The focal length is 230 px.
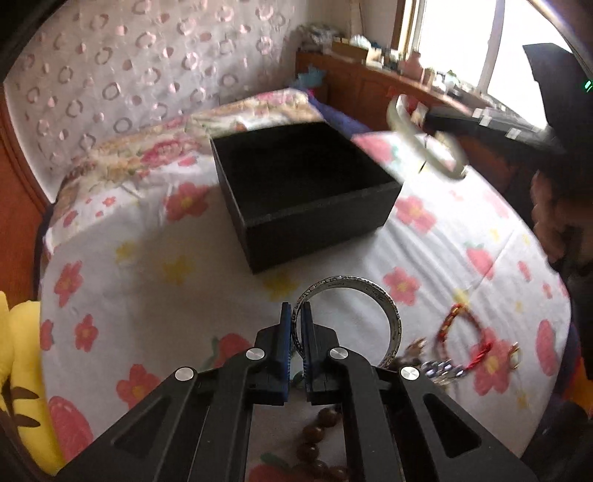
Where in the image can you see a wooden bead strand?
(315, 437)

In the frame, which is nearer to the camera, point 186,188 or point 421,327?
point 421,327

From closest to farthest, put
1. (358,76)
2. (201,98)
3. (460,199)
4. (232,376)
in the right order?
1. (232,376)
2. (460,199)
3. (358,76)
4. (201,98)

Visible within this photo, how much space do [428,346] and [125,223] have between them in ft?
1.016

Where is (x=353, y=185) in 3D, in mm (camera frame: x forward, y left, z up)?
(219, -58, 68)

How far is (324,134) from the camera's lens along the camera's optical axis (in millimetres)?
225

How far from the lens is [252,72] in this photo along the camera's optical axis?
4.764ft

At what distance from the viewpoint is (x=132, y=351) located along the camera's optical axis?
0.417ft

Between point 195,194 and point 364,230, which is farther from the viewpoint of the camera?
point 195,194

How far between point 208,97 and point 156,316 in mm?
1966

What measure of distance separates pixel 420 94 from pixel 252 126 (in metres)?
1.002

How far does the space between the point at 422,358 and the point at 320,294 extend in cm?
9.5

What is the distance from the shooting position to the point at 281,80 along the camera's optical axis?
1.644 m

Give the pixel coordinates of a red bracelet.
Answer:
[463,340]

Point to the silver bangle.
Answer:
(392,315)

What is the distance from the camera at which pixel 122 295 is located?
15.2 cm

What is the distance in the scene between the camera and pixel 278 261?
16.9 centimetres

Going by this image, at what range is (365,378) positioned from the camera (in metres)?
0.063

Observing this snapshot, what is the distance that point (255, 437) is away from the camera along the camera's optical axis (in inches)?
4.16

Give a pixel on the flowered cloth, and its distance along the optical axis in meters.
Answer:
(155, 296), 0.155 meters

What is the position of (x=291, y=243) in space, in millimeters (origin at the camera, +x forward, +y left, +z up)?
(157, 4, 6)
